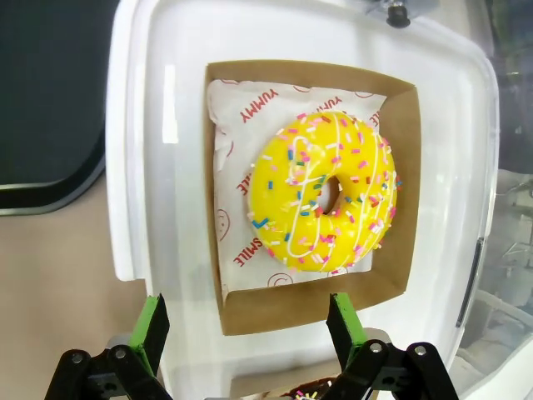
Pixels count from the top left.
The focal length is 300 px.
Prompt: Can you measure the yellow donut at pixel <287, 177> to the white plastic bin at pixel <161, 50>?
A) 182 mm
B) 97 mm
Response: B

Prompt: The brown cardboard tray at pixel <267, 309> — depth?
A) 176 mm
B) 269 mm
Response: A

